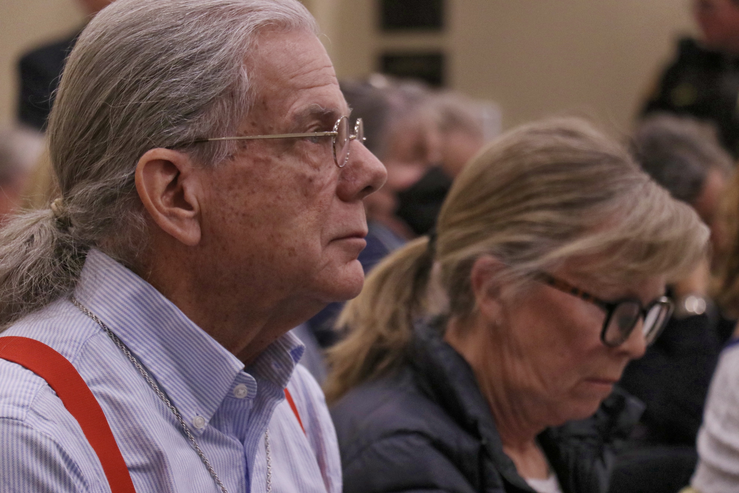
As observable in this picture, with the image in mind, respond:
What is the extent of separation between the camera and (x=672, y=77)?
445 inches

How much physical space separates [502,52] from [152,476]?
38.8 ft

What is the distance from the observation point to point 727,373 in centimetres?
387

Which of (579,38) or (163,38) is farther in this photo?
(579,38)

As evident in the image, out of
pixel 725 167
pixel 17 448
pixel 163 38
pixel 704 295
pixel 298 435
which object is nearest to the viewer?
pixel 17 448

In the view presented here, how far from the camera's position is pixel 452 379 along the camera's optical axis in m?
3.35

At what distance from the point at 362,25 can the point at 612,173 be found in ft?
34.2

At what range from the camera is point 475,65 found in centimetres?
1369

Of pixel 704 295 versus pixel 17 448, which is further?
pixel 704 295

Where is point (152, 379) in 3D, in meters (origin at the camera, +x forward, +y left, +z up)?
(2.08, 0.28, -0.17)

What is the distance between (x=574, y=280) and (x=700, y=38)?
889cm

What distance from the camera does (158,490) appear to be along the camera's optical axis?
1933 mm

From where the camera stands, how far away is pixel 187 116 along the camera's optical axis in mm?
2127

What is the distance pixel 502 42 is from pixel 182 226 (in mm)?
11557

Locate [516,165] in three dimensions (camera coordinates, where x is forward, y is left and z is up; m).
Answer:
(3.49, -0.32, 0.18)

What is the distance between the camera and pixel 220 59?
2.12 meters

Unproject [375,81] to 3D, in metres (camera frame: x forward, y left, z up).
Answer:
(7.96, -0.03, 0.82)

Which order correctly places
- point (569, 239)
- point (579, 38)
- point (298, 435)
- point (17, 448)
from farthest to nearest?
point (579, 38), point (569, 239), point (298, 435), point (17, 448)

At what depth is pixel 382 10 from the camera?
13.7 m

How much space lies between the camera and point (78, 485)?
1788mm

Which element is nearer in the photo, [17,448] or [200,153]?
[17,448]

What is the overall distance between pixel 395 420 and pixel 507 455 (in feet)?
0.84

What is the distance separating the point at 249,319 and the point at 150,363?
0.75 ft
